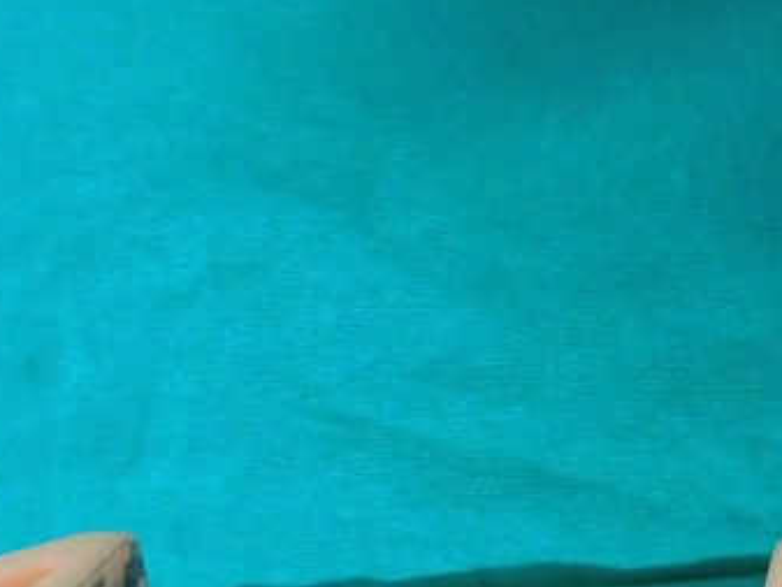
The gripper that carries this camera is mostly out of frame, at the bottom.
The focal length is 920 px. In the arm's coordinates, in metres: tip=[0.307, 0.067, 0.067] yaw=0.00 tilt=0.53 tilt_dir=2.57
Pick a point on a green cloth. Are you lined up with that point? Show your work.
Green cloth: at (342, 147)
Spot straight below the gripper: (610, 408)
Error right in the image ~ -0.049 m
Error up in the image ~ 0.039 m
Image right, in the arm's axes = (cos(yaw), sin(yaw)) = (cos(0.00), sin(0.00)) = (1.000, 0.000)
Image up, in the arm's axes = (-sin(yaw), cos(yaw)) = (0.000, 1.000)
Move = error right * image right + error up * image up = -0.049 * (1.000, 0.000) + 0.039 * (0.000, 1.000) = (-0.049, 0.039) m
Goal = tip + move = (0.307, 0.067) + (-0.049, 0.039) = (0.258, 0.106) m
Distance to move = sqrt((-0.049)**2 + 0.039**2) = 0.063 m
Lined up (within 0.02 m)? 0.063 >= 0.02, so no
